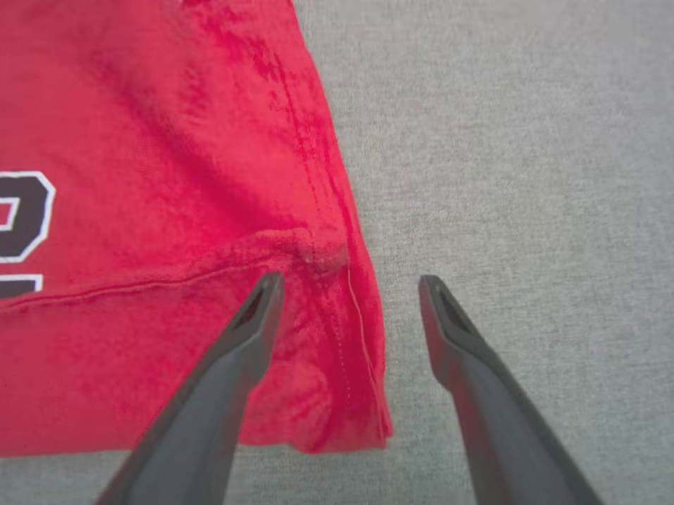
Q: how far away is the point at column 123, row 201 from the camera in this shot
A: ~15.4 centimetres.
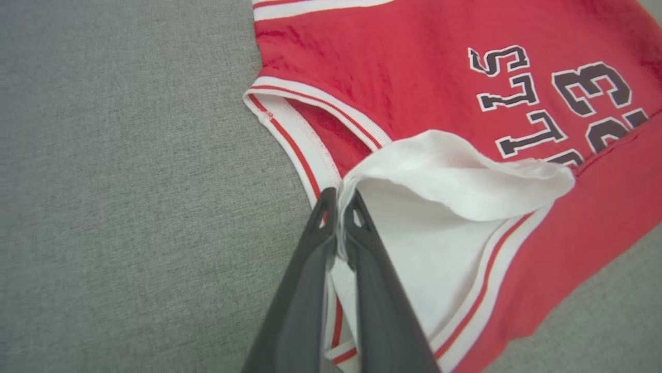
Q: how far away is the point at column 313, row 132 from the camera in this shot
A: ~15.7 centimetres.
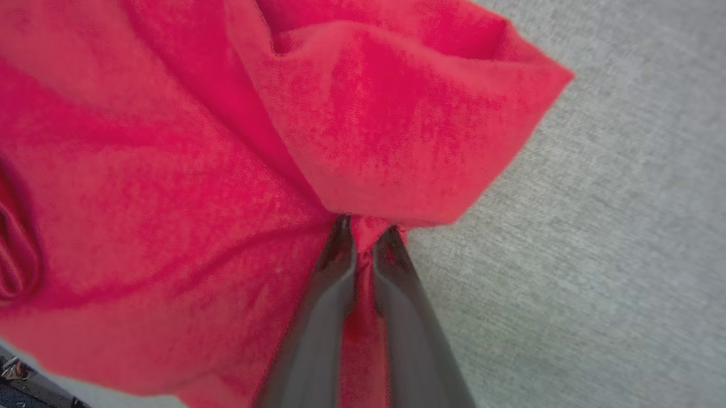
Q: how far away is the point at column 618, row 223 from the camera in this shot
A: ~9.8 centimetres.
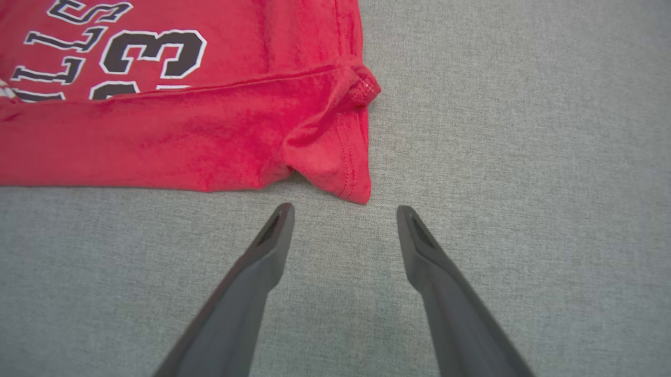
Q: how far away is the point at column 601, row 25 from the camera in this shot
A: ~20.8 centimetres.
